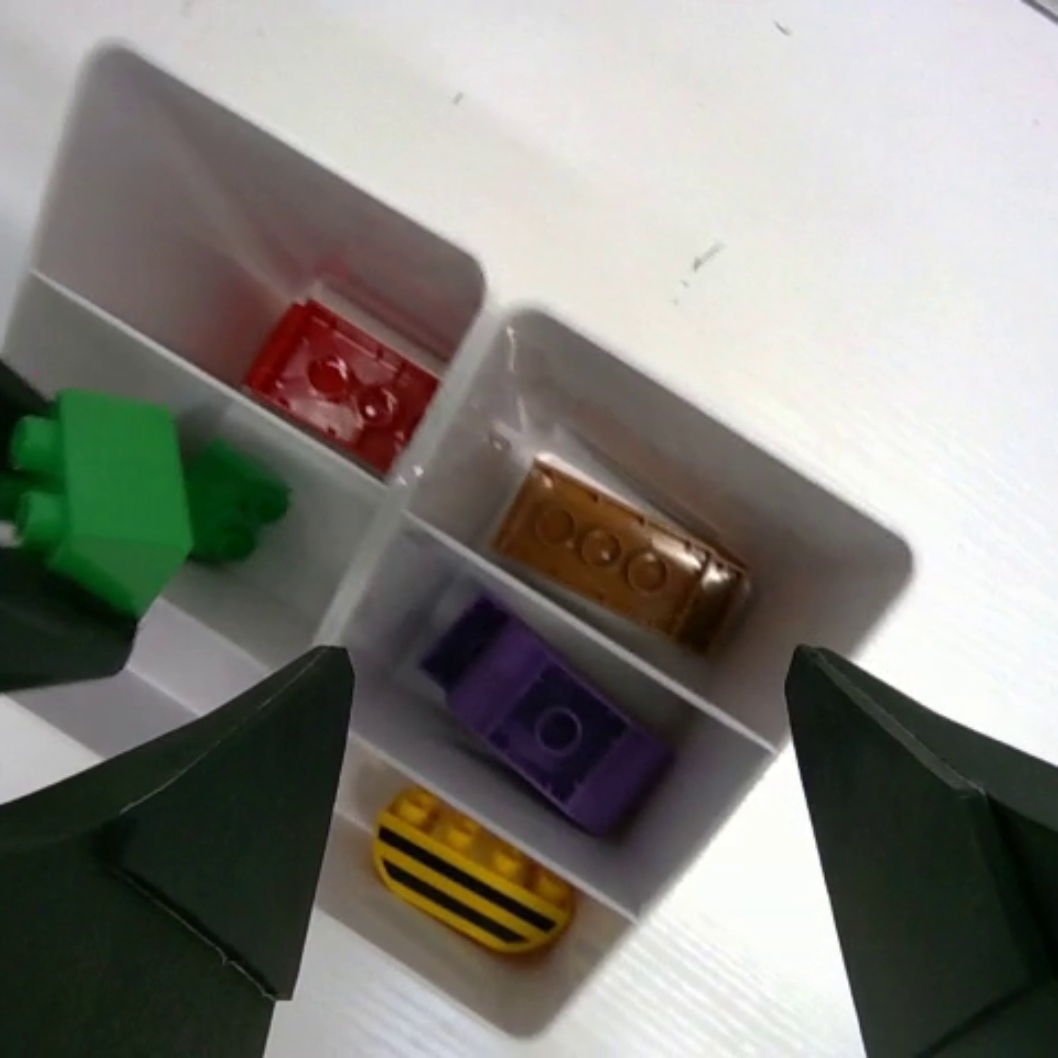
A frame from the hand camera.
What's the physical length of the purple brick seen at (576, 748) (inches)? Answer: 2.9 in
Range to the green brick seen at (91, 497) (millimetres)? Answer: 139 mm
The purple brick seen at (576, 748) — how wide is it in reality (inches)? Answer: 1.2 in
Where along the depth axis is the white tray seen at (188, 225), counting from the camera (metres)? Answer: 0.221 m
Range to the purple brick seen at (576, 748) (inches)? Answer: 9.6 in
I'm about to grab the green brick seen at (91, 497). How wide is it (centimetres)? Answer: 3.4 cm
